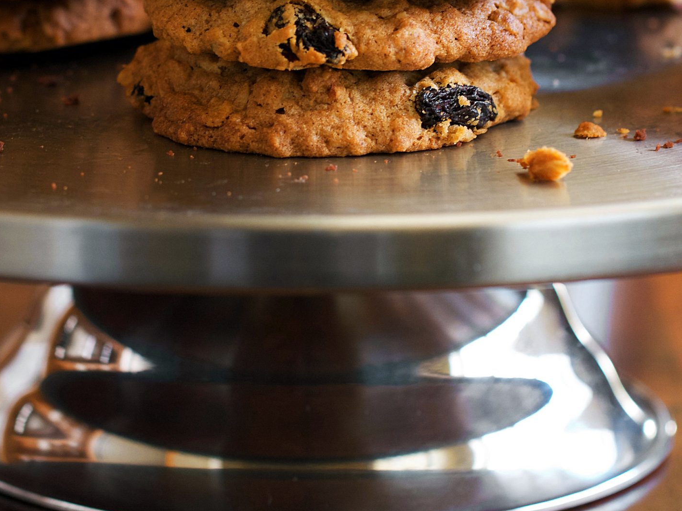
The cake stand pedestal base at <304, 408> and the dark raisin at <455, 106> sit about 78 millimeters from each other.
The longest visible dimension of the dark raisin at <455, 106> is 15 millimeters.
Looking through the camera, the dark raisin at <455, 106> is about 419 millimeters away.
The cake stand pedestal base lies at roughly 459 millimeters from the camera.
